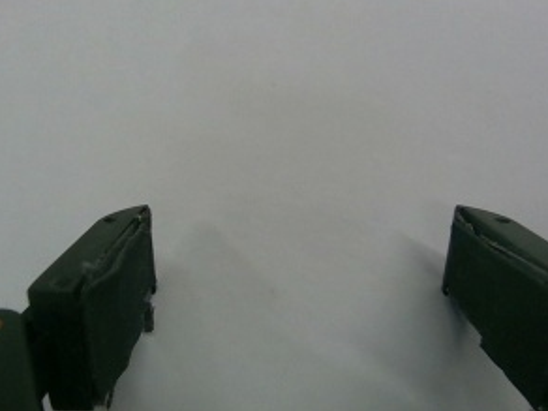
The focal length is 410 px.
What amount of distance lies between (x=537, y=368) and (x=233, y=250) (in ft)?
0.229

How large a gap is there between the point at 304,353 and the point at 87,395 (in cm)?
5.0

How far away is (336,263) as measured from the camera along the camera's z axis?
0.107 meters

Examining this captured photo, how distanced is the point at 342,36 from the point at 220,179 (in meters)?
0.078

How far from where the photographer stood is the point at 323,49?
0.493 feet

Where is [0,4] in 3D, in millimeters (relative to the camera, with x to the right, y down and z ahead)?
(-109, -80, 160)

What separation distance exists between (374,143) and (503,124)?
0.045 m

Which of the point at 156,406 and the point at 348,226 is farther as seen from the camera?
the point at 348,226

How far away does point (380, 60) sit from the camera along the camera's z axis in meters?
0.149

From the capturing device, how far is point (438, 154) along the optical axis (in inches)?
5.02

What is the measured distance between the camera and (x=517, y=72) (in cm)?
14.9

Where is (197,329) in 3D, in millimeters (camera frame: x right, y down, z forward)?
(-18, 30, 98)

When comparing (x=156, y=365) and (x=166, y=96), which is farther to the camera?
(x=166, y=96)

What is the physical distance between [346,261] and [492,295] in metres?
0.039

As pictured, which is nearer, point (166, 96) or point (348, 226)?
point (348, 226)

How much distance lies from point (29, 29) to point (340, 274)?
14.7 centimetres

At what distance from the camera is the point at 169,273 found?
4.13 inches

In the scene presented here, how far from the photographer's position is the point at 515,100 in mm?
141

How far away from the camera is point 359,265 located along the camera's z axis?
0.352 feet

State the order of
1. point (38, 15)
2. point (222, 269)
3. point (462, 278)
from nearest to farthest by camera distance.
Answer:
point (462, 278)
point (222, 269)
point (38, 15)

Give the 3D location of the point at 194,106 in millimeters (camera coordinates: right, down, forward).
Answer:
(-26, -33, 134)

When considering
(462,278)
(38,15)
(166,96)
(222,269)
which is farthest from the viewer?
(38,15)

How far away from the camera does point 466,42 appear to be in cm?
15.6
